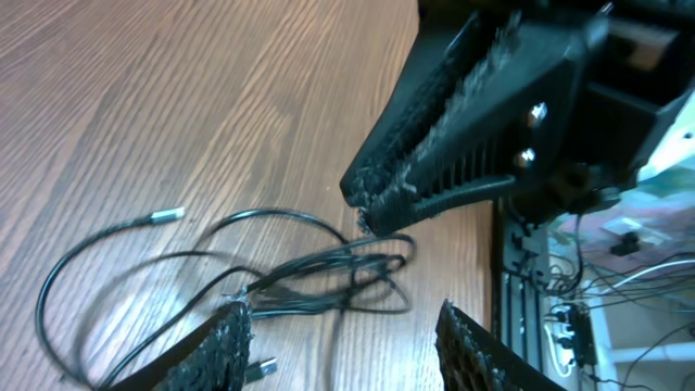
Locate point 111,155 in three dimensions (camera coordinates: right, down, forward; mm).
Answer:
(-236, -40, 349)

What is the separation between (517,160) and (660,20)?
0.182 ft

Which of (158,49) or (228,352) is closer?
(228,352)

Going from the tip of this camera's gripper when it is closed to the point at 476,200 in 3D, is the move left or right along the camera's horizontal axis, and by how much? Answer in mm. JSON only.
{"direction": "right", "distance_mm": 50}

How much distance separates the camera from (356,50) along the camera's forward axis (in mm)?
537

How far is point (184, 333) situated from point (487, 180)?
286 millimetres

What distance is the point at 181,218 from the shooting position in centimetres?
34.5

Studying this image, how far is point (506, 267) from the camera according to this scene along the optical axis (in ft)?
1.370

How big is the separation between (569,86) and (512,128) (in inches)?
0.81

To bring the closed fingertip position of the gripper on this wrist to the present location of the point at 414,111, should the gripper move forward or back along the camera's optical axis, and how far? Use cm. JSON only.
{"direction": "forward", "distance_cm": 2.9}

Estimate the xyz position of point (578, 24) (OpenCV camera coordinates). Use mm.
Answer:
(70, -52, 106)

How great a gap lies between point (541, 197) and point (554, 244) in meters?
0.100

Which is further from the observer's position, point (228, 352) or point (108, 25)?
point (108, 25)

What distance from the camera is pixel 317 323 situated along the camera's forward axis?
34.5cm

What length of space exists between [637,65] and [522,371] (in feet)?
0.345

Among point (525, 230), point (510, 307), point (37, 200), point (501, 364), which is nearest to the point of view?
point (501, 364)

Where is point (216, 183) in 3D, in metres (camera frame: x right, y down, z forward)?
(-0.139, -0.014, 0.373)

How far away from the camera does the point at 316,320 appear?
13.58 inches

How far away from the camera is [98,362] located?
10.85 inches

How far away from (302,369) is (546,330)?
11.27 inches

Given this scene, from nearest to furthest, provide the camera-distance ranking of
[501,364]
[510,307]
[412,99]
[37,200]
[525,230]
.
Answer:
1. [501,364]
2. [412,99]
3. [37,200]
4. [510,307]
5. [525,230]

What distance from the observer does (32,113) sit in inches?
13.43

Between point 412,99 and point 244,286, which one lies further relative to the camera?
point 244,286

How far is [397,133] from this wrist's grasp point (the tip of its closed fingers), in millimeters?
65

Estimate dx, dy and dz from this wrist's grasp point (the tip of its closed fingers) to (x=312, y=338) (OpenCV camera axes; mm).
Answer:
(-34, 102, 241)

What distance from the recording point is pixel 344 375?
1.089 ft

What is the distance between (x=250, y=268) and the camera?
0.346 metres
